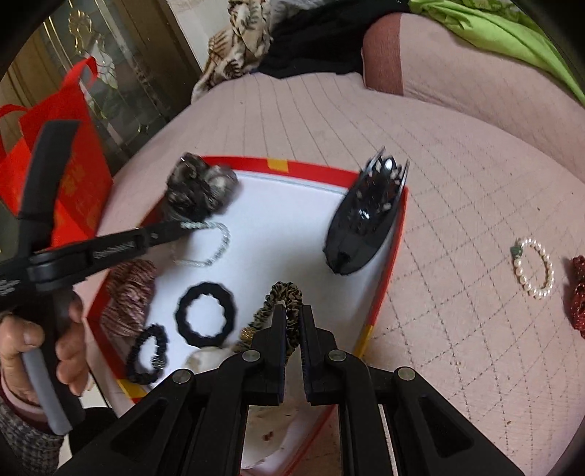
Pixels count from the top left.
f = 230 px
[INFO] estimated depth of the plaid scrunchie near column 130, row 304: 16.5 centimetres.
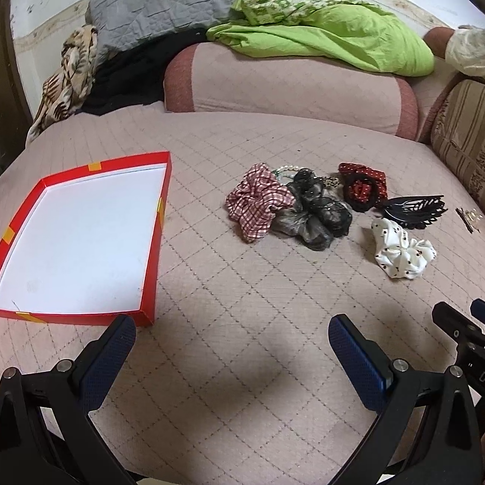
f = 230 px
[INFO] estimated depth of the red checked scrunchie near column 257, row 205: 21.0 centimetres.
